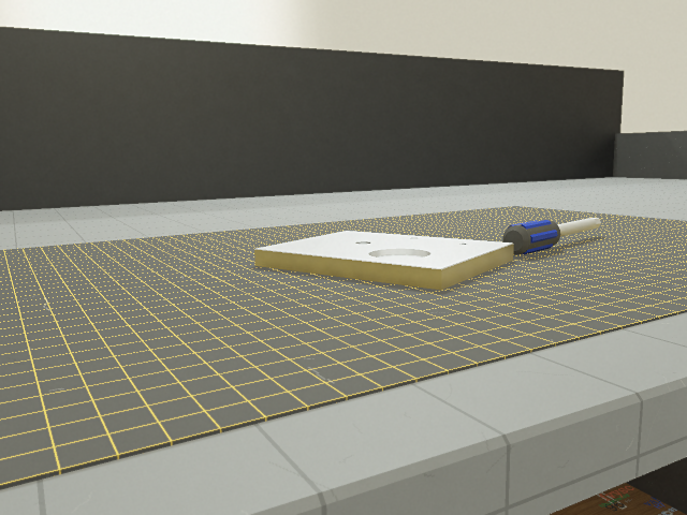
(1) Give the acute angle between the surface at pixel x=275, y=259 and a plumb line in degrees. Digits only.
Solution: 0
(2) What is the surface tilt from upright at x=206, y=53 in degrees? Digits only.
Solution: 0
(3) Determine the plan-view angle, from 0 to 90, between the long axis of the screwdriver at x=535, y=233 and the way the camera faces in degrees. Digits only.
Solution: 46
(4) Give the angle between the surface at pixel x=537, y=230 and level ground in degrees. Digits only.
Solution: 52
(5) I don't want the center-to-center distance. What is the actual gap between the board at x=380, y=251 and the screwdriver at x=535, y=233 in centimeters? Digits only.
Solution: 1.3
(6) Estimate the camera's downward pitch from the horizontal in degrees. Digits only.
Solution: 10
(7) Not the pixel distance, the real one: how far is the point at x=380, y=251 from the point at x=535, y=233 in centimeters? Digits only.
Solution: 11.2
